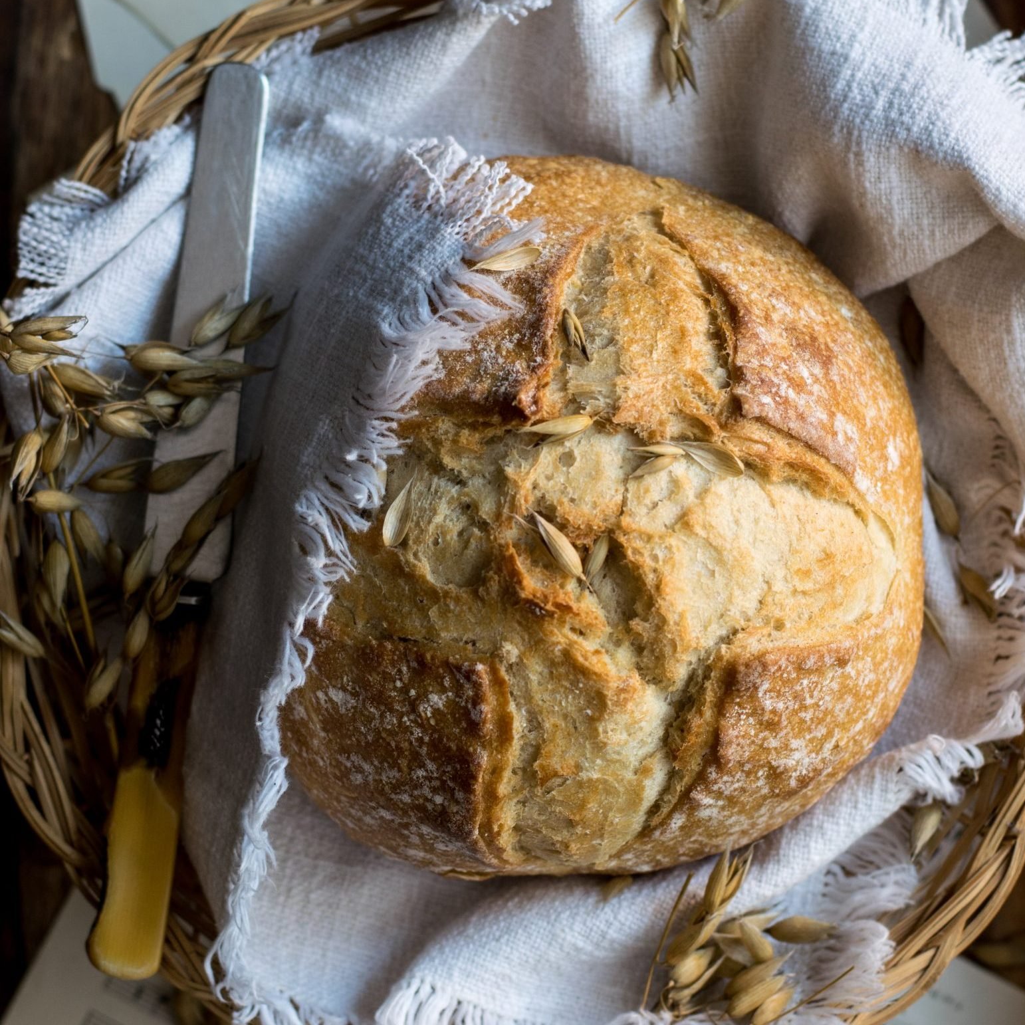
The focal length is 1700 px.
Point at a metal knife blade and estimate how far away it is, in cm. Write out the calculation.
Position in the image: (209, 287)
Opposite edges: (191, 577), (236, 64)
Apparent size = sqrt((236 - 191)**2 + (577 - 64)**2) = 515 px
Physical size ~ 14.4 cm
Distance from the camera = focal length * physical size / apparent size = 1700 * 14.4 / 515 = 47.5 cm
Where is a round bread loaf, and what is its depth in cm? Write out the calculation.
Position in the image: (684, 577)
Opposite edges: (458, 873), (793, 242)
Apparent size = sqrt((793 - 458)**2 + (873 - 242)**2) = 714 px
Physical size ~ 17.6 cm
Distance from the camera = focal length * physical size / apparent size = 1700 * 17.6 / 714 = 41.9 cm
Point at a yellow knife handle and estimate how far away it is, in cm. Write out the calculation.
Position in the image: (144, 809)
Opposite edges: (124, 976), (182, 625)
Apparent size = sqrt((182 - 124)**2 + (976 - 625)**2) = 356 px
Physical size ~ 9.9 cm
Distance from the camera = focal length * physical size / apparent size = 1700 * 9.9 / 356 = 47.3 cm
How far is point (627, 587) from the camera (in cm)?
41.2
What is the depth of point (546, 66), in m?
0.494
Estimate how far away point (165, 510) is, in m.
0.470
